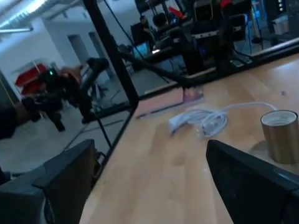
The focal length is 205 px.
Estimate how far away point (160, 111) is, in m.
0.657
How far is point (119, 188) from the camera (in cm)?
39.9
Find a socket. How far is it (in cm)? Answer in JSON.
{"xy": [282, 137], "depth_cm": 25.8}
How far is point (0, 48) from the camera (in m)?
4.284
